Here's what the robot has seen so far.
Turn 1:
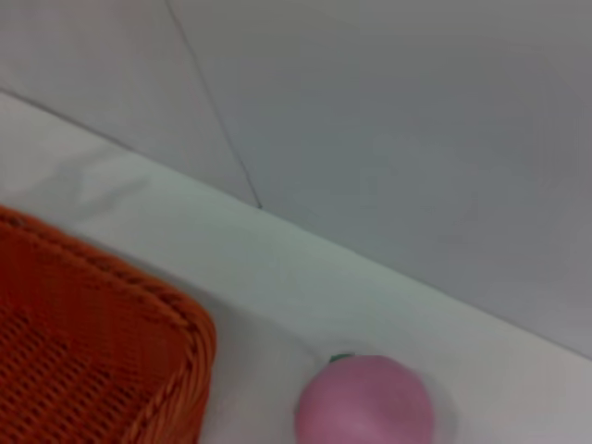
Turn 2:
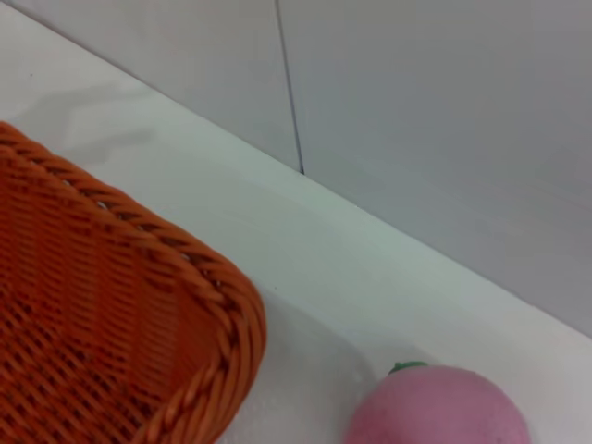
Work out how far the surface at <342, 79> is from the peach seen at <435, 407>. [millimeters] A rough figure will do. ~146 millimetres
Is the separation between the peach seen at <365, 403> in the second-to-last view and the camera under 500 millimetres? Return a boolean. true
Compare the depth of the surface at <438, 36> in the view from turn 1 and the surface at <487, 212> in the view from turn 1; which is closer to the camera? the surface at <438, 36> in the view from turn 1
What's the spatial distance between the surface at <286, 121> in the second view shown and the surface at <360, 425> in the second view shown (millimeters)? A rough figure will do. ~171 millimetres
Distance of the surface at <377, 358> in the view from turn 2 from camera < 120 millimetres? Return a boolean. false
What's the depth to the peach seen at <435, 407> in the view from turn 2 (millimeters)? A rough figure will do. ~193 millimetres
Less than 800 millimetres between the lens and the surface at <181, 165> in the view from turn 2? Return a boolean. true
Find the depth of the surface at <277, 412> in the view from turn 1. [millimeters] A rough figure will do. ~317 millimetres
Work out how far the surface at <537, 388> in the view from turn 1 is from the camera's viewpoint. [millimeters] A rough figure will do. ~297 millimetres
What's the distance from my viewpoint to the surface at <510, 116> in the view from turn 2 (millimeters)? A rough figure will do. ~205 millimetres
